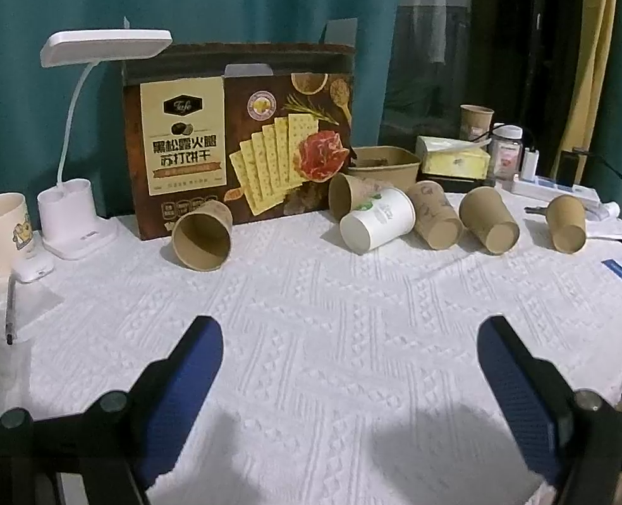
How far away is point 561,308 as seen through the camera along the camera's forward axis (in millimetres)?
394

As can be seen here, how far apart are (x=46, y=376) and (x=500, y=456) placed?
39.3 cm

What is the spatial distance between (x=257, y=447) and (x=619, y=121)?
130.2 centimetres

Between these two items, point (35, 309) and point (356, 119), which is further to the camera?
point (356, 119)

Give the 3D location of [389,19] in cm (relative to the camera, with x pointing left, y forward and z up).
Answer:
(-12.9, 57.7, 40.3)

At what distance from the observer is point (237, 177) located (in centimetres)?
53.6

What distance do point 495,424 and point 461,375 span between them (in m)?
0.062

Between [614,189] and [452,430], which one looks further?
[614,189]

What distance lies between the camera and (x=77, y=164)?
534mm

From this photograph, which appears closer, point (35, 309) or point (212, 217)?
point (35, 309)

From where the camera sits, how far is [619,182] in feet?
3.123

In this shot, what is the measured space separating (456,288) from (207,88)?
40.0 cm

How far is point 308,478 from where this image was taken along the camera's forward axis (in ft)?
0.792

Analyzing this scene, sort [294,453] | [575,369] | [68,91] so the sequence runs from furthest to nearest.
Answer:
[68,91]
[575,369]
[294,453]

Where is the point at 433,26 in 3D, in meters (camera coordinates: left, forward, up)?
(-0.484, 1.329, 0.912)

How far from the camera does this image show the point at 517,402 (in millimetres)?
84

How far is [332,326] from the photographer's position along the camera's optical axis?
1.269 feet

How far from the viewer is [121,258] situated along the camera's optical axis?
1.549ft

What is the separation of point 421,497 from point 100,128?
24.56 inches

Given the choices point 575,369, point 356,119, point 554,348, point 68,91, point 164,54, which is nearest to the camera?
point 575,369

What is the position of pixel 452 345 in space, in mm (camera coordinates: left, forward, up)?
(-137, 359, -94)

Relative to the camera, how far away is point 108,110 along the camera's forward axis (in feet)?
1.705

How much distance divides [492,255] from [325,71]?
0.354m
